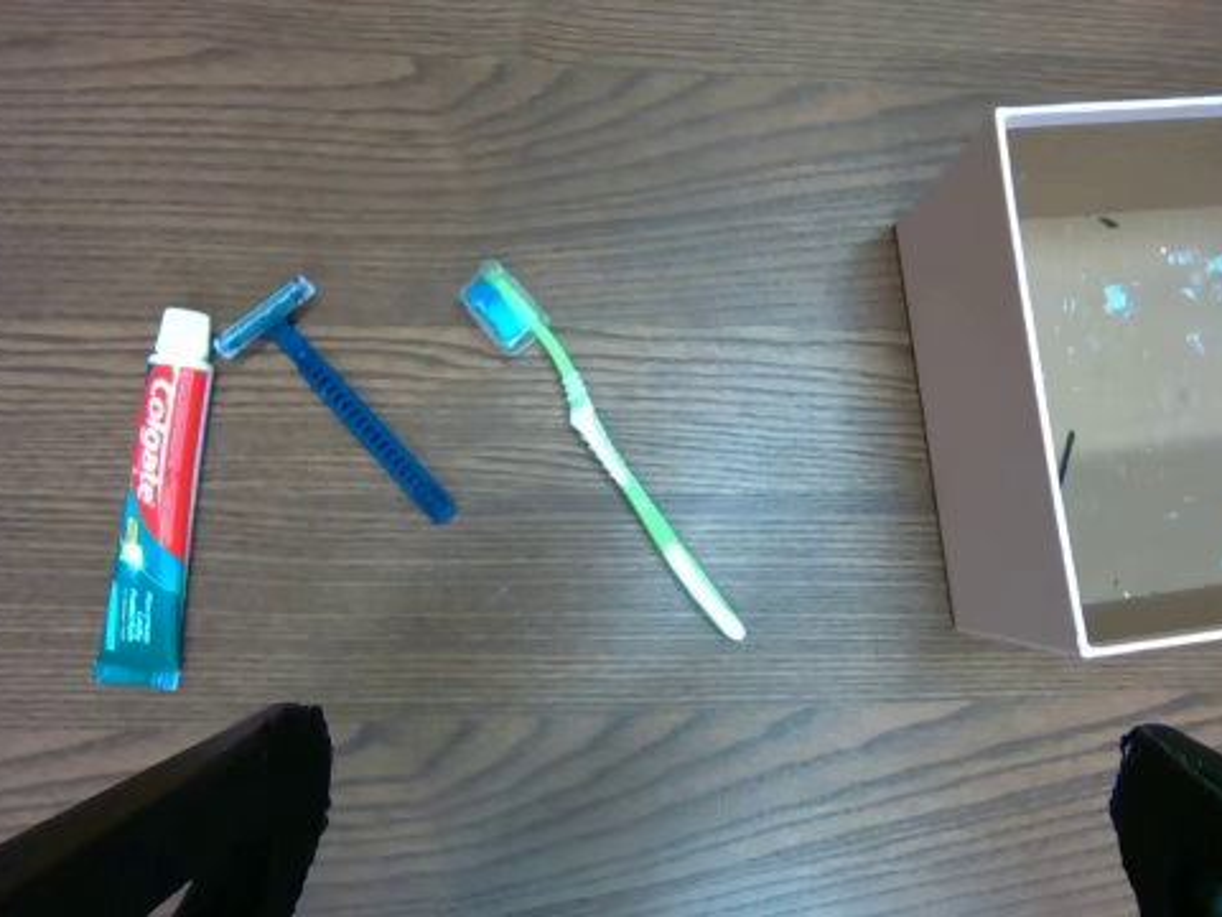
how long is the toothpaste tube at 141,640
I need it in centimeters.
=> about 14.5 cm
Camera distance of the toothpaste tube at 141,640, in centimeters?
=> about 30.9 cm
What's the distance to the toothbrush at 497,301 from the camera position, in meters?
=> about 0.341 m
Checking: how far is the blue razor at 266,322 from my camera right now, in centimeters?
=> about 32.5 cm
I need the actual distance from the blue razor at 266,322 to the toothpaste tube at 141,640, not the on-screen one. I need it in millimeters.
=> about 130 mm
